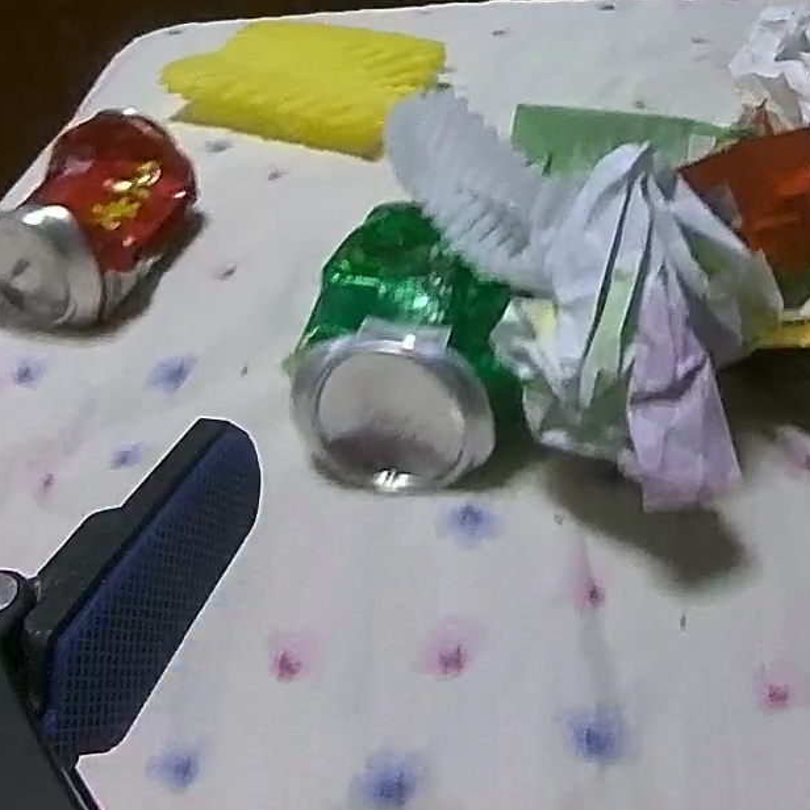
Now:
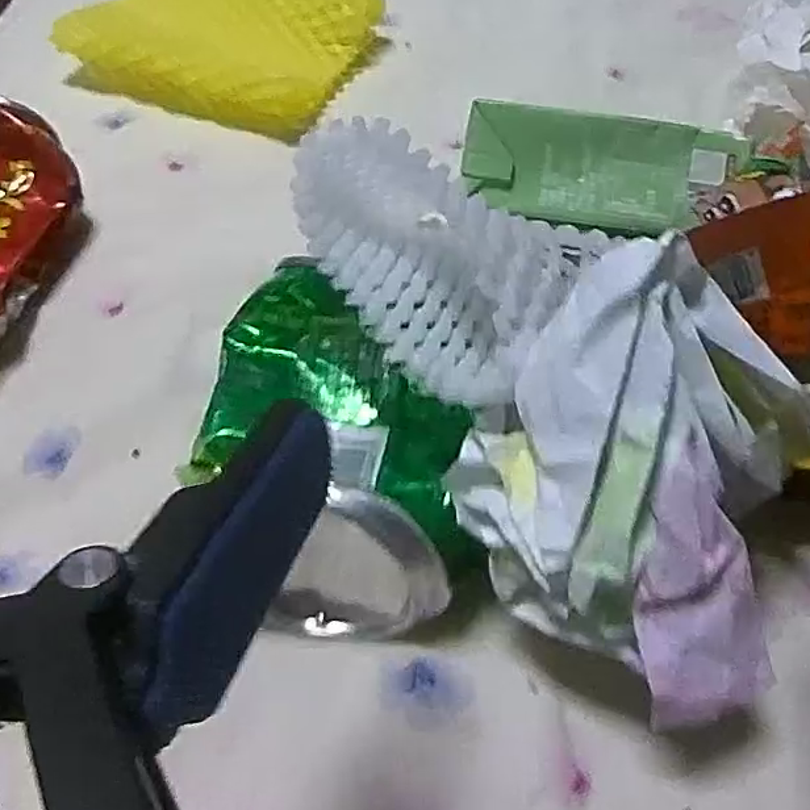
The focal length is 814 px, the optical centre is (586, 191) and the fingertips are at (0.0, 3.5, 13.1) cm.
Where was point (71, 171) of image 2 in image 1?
[189, 171]
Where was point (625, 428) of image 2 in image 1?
[617, 268]
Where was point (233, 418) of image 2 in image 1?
[325, 332]
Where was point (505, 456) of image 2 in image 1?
[536, 312]
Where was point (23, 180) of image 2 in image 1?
[149, 176]
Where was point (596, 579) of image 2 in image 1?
[597, 375]
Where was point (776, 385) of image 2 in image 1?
[731, 252]
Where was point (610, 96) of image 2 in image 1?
[631, 109]
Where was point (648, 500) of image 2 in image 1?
[633, 314]
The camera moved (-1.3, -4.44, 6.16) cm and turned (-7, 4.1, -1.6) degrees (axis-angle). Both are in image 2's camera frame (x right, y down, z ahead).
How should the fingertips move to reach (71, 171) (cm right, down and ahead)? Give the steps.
Same point in image 1: (189, 171)
Lens distortion: significant, but it mostly cancels in the depth
With the camera's turn undone = (189, 171) rotated by (7, -4.1, 1.6) degrees = (111, 55)
Shift in y = 55 - 171 = -116 px
Pixels from centre = 55 - 191 = -136 px
Depth = (focal length · move down - pixels from centre · move ahead) / shift = (814 · (-4.44) - (-136) · 6.16) / (-116) = (-3614.16 - (-837.76)) / (-116) = -2776.4 / (-116) = 23.9 cm
Right of the camera ≈ -17.7 cm
Down from the camera ≈ -0.7 cm
Offset = (right, down, depth) - fingertips = (-17.7, -0.7, 23.9) - (0.0, 3.5, 13.1) = (-17.7, -4.2, 10.8) cm
If I closed now, would that point be between the fingertips? no
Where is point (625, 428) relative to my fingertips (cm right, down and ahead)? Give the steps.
Same point in image 1: (617, 268)
Lens distortion: small
With the camera's turn undone = (617, 268) rotated by (7, -4.1, 1.6) degrees = (558, 168)
Shift in y = 168 - 428 = -260 px
Pixels from centre = 168 - 191 = -23 px
Depth = (focal length · move down - pixels from centre · move ahead) / shift = (814 · (-4.44) - (-23) · 6.16) / (-260) = (-3614.16 - (-141.68)) / (-260) = -3472.48 / (-260) = 13.4 cm
Right of the camera = (x - centre x) · depth / focal length = (625 - 586) · 13.4 / 814 = 0.6 cm
Down from the camera = (y - centre y) · depth / focal length = (428 - 191) · 13.4 / 814 = 3.9 cm
Offset = (right, down, depth) - fingertips = (0.6, 3.9, 13.4) - (0.0, 3.5, 13.1) = (0.6, 0.4, 0.3) cm
If I closed now, would that point be between the fingertips? yes
